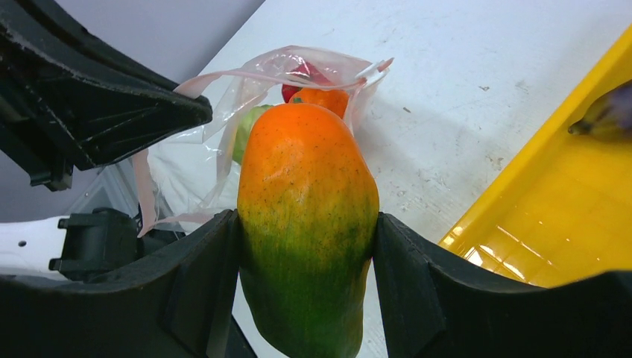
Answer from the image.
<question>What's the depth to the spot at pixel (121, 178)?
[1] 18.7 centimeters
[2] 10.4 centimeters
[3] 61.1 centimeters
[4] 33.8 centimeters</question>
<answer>3</answer>
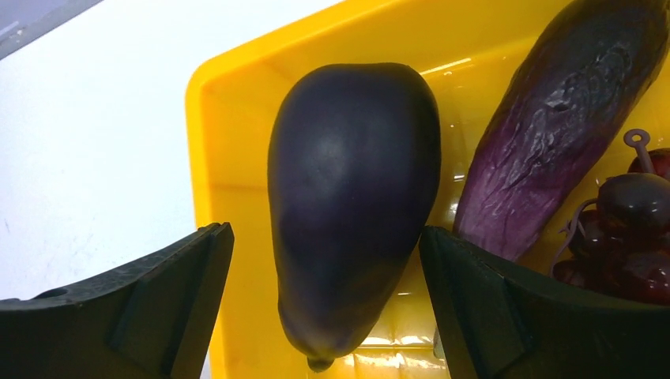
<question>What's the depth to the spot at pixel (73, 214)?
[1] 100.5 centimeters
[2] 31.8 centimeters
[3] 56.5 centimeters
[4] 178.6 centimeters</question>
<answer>2</answer>
